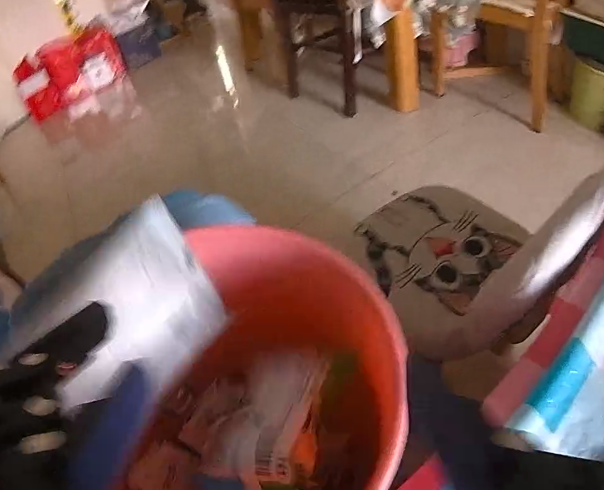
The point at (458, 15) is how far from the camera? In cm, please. 104.8 centimeters
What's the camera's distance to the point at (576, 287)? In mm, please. 218 millimeters
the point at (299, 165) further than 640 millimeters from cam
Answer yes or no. Yes
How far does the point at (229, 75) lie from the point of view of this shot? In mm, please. 1877 millimeters
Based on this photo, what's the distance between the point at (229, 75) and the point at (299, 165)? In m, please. 1.031 meters
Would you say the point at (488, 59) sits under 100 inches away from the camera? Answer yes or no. Yes
